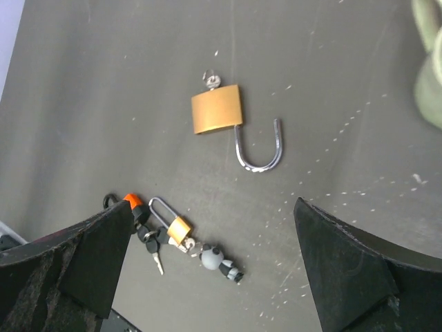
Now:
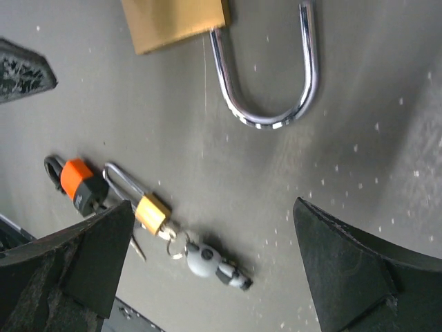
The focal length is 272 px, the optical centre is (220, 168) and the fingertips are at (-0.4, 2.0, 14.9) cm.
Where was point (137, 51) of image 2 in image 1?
[195, 132]
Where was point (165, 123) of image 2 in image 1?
[200, 172]
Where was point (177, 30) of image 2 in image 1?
[219, 123]
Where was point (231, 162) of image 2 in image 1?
[236, 193]
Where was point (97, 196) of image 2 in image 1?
[142, 218]
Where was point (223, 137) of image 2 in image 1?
[234, 179]
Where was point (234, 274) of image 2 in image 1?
[232, 265]
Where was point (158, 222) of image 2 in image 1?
[183, 235]
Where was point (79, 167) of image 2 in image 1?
[135, 198]
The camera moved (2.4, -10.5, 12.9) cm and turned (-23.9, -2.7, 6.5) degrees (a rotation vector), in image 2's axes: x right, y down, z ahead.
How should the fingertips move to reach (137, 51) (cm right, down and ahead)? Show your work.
Match in image 1: (195, 132)
Lens distortion: small
Corrected for the turn = (195, 132) rotated by (23.9, 2.7, -6.5) degrees = (193, 5)
Shift in x = 193 − 137 = 56 px
Pixels from centre = 193 − 220 = -27 px
Depth = (focal length × move right − pixels from centre × move ahead) / shift = (272 × 2.4 − (-27) × 12.9) / 56 = (652.8 − (-348.3)) / 56 = 1001.1 / 56 = 17.9 cm
Right of the camera = (x − centre x) × depth / focal length = (137 − 220) × 17.9 / 272 = -5.5 cm
Down from the camera = (y − centre y) × depth / focal length = (51 − 168) × 17.9 / 272 = -7.7 cm
Offset = (right, down, depth) − fingertips = (-5.5, -7.7, 17.9) − (-0.4, 2.0, 14.9) = (-5.1, -9.7, 3.0) cm
Between the fingers? no
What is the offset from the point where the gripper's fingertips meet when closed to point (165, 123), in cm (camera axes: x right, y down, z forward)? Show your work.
Match in image 1: (200, 172)
Lens distortion: small
Corrected for the turn = (200, 172) rotated by (23.9, 2.7, -6.5) degrees = (206, 54)
Shift in y = 54 − 123 = -69 px
Pixels from centre = 54 − 168 = -114 px
Depth = (focal length × move down − pixels from centre × move ahead) / shift = (272 × (-10.5) − (-114) × 12.9) / (-69) = (-2856 − (-1470.6)) / (-69) = -1385.4 / (-69) = 20.1 cm
Right of the camera = (x − centre x) × depth / focal length = (165 − 220) × 20.1 / 272 = -4.1 cm
Down from the camera = (y − centre y) × depth / focal length = (123 − 168) × 20.1 / 272 = -3.3 cm
Offset = (right, down, depth) − fingertips = (-4.1, -3.3, 20.1) − (-0.4, 2.0, 14.9) = (-3.7, -5.3, 5.2) cm
Between the fingers? no
